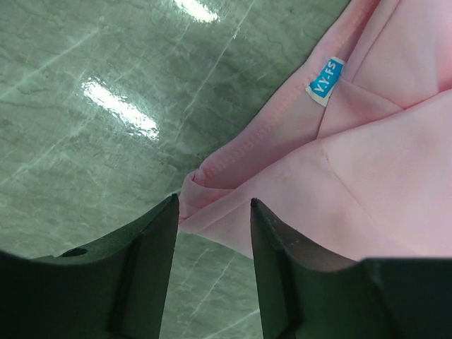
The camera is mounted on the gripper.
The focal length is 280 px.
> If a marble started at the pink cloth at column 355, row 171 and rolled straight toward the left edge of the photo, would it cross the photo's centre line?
Yes
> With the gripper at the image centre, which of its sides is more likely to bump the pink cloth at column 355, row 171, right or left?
Right
